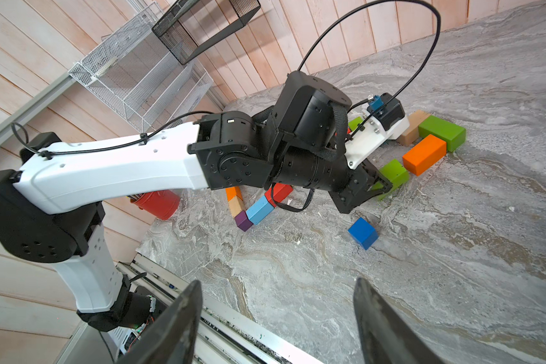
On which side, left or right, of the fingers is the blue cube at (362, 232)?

Right.

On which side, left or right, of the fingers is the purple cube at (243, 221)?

Left.

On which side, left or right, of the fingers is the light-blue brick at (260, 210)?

Left.

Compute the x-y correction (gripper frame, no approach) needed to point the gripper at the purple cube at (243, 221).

8.6 cm left, 22.5 cm down.

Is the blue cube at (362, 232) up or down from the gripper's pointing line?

Down.

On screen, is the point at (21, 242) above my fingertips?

Yes.

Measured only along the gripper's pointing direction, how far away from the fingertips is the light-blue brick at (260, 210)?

33.0 cm.

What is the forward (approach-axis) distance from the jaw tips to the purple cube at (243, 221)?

32.2 cm.

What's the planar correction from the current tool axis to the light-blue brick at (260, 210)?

4.6 cm left, 20.1 cm down.

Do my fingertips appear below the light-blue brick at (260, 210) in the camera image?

Yes.

